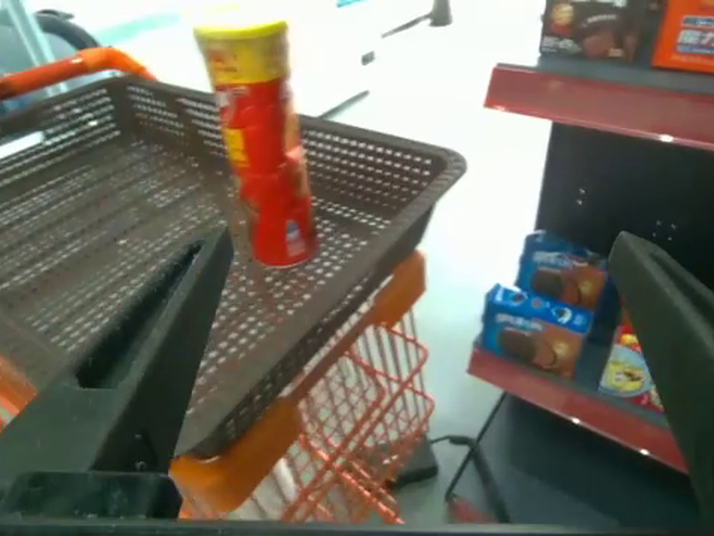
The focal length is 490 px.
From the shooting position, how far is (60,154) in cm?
59.7

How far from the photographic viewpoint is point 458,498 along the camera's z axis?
100.3 cm

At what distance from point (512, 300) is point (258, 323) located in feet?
1.229

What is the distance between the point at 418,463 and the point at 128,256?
820 mm

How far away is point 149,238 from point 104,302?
0.083 metres

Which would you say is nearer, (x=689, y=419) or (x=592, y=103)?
(x=689, y=419)

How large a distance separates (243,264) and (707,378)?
0.404 meters

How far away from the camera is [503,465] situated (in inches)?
39.55

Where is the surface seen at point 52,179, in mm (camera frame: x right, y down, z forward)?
(-343, -100, 579)

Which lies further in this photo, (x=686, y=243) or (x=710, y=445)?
(x=686, y=243)

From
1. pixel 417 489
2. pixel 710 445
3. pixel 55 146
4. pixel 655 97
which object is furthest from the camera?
pixel 417 489

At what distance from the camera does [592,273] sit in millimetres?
680

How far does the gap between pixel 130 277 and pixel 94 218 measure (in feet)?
0.368

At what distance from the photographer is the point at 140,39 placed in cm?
133.9

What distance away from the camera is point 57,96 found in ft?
1.909

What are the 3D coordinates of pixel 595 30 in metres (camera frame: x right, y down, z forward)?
(0.214, -0.212, 0.437)

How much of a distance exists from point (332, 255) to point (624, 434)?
46.7cm

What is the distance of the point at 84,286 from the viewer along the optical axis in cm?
45.9

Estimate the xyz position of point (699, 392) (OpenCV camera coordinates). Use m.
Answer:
(0.066, 0.024, 0.092)

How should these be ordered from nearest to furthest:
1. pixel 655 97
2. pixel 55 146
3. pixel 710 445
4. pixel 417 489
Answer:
pixel 710 445 < pixel 655 97 < pixel 55 146 < pixel 417 489

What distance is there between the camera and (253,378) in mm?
293

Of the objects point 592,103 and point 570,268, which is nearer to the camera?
point 592,103

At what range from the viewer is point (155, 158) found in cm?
59.4
